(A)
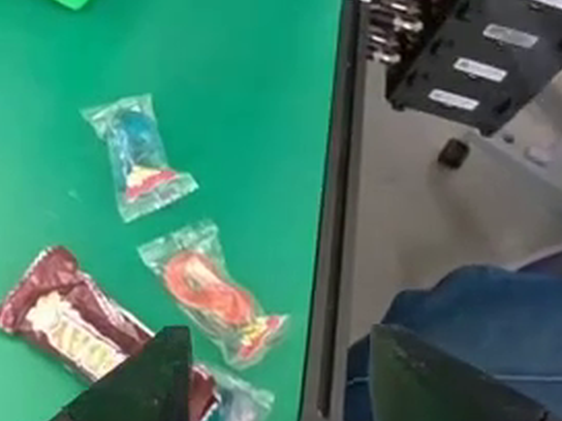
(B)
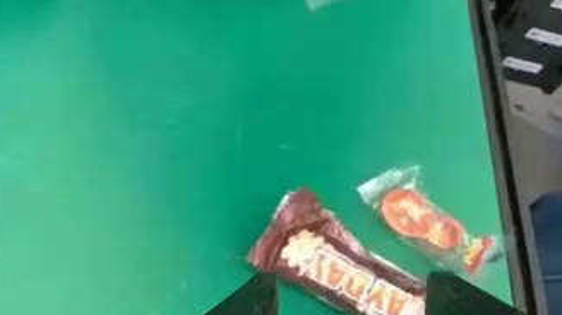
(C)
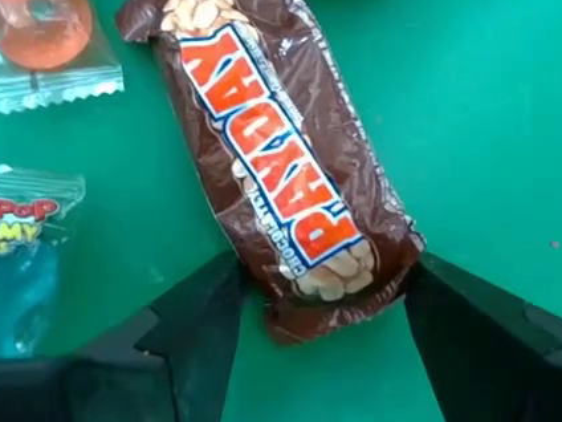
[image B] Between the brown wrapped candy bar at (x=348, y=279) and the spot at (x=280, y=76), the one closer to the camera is the brown wrapped candy bar at (x=348, y=279).
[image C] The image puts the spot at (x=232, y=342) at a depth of 0.09 m.
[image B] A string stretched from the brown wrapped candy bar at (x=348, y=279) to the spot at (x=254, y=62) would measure 0.15 m.
